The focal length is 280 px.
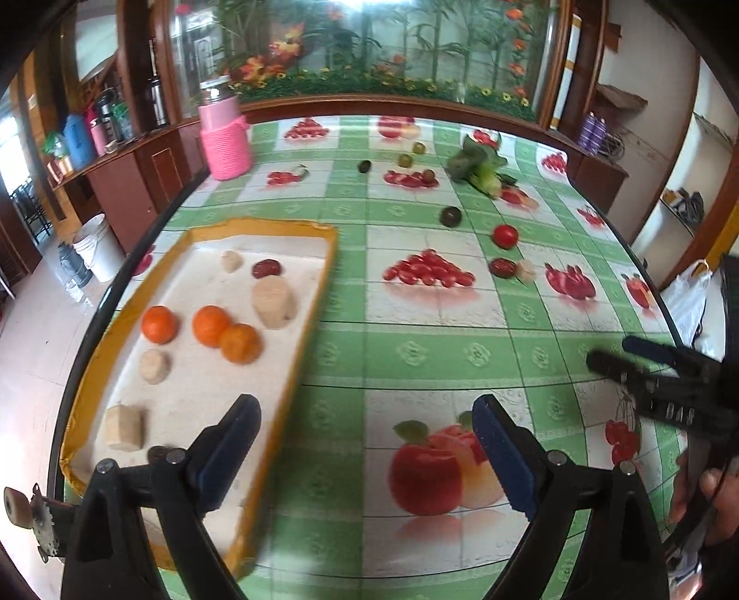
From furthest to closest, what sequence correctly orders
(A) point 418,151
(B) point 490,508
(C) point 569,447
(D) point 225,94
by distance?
(A) point 418,151
(D) point 225,94
(C) point 569,447
(B) point 490,508

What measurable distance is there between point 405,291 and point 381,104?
110.0 cm

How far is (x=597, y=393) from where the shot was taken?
0.200m

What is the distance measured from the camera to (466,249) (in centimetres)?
30.6

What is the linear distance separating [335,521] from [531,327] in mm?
241

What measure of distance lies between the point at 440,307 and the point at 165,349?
0.852 feet

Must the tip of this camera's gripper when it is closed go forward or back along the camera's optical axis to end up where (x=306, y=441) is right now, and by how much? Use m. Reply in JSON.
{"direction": "forward", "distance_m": 0.050}

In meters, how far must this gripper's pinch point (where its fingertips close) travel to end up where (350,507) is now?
0.092

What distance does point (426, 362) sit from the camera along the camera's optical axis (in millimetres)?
221

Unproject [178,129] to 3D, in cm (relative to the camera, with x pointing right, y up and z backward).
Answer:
(-88.9, 89.7, -90.2)

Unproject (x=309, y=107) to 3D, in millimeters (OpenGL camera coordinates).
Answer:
(-234, 884, -934)

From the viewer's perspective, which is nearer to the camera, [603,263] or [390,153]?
[603,263]

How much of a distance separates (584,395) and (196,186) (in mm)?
615

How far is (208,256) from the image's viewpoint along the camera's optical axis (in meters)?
0.286

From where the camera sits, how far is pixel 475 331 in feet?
0.790

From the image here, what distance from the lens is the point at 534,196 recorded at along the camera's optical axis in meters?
0.417

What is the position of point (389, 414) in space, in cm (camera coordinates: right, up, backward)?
(1.7, -6.9, -19.4)

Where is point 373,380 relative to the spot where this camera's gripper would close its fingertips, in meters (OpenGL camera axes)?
(0.007, -0.012, -0.080)

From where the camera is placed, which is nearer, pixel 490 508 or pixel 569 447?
pixel 490 508

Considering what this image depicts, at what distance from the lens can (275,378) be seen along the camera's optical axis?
0.206m

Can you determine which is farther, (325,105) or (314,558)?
(325,105)

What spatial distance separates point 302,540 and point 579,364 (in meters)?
0.284

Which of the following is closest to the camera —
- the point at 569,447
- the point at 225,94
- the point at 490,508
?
the point at 490,508

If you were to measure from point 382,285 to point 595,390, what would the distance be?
0.241m

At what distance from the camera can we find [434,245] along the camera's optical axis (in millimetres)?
305

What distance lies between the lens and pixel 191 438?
0.171 m

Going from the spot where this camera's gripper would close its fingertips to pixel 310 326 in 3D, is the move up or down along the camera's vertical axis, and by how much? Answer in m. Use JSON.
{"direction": "up", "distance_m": 0.029}
